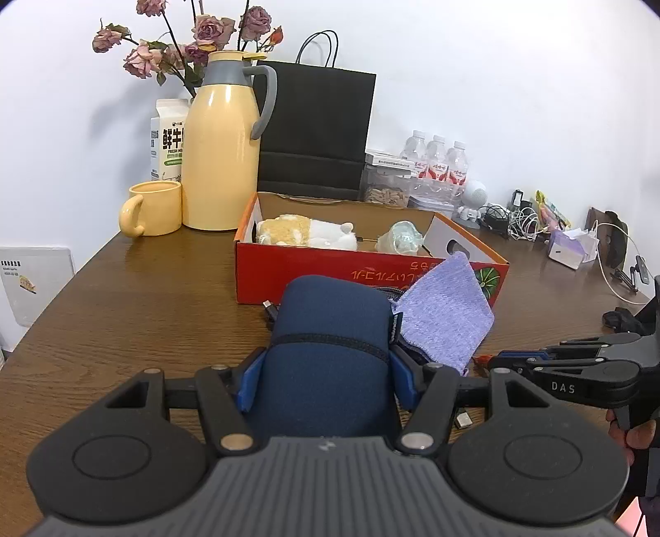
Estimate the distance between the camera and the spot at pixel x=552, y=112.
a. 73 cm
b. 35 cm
a
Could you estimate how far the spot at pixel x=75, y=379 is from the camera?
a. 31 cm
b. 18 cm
b
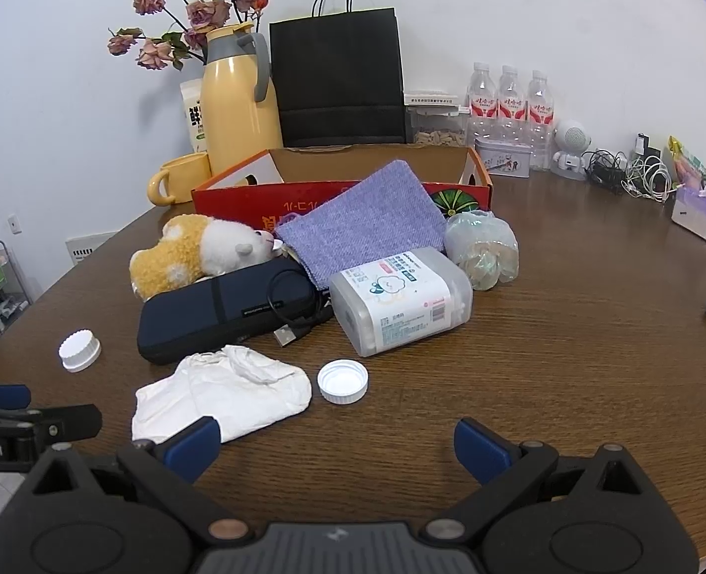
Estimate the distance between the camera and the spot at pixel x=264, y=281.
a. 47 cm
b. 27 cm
b
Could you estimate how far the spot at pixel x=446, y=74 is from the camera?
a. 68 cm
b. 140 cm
a
